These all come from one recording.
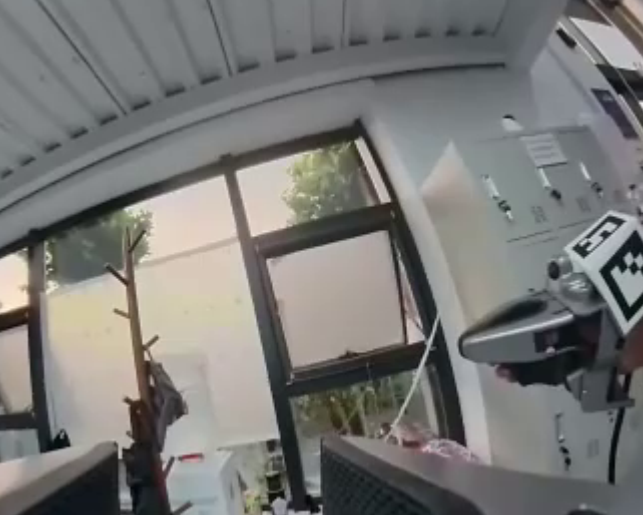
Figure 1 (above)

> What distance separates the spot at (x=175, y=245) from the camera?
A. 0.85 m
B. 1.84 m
B
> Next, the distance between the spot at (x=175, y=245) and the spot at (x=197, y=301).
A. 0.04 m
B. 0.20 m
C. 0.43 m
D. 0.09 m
C
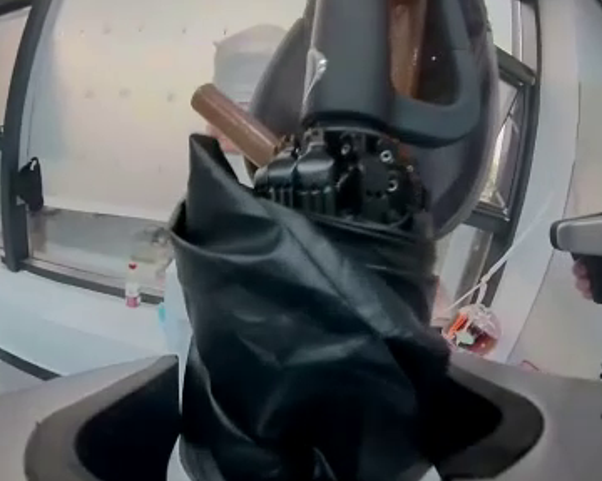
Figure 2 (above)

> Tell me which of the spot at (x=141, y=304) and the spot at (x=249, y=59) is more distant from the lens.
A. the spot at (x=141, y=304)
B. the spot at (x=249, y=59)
A
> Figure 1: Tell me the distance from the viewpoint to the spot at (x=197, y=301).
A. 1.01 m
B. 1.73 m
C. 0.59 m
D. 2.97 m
B
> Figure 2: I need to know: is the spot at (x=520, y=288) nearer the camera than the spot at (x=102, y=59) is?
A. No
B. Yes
A
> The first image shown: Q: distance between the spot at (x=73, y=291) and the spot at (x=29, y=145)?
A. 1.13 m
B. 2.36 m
A
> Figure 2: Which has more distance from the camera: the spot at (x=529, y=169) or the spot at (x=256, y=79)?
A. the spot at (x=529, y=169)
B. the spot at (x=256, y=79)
A
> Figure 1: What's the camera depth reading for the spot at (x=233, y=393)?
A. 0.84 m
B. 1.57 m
B
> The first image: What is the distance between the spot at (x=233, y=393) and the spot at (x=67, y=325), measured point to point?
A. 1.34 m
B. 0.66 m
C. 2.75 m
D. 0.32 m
A
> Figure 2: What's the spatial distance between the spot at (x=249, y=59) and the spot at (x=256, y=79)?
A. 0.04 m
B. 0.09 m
A
